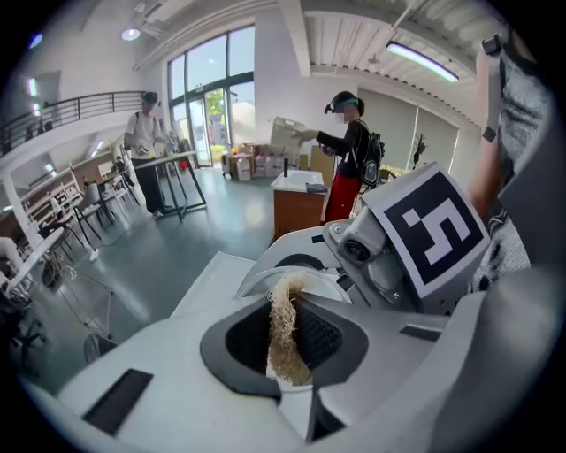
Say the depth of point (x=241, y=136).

The camera is 3375 millimetres from point (x=241, y=136).

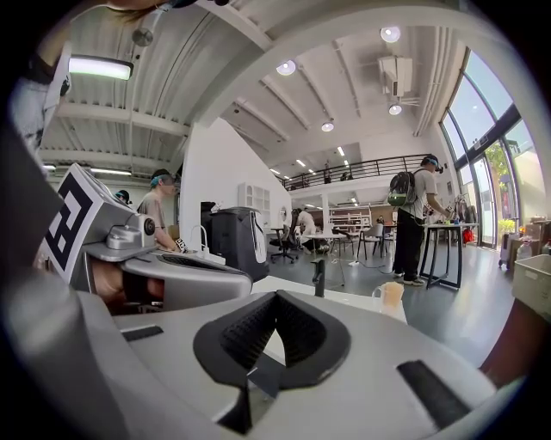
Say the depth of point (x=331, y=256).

The camera is 2931 millimetres from point (x=331, y=256).

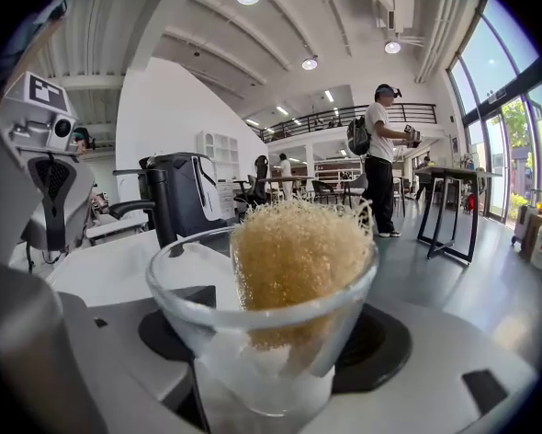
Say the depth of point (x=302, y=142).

The camera is 5338 millimetres from point (x=302, y=142).

